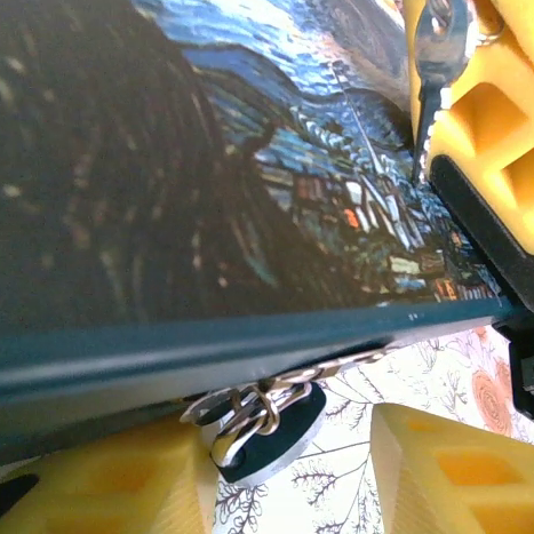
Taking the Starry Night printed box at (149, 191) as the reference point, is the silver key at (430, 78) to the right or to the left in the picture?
right
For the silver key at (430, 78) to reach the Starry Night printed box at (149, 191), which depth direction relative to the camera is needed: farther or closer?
closer
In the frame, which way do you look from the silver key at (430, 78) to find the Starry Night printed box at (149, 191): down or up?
down
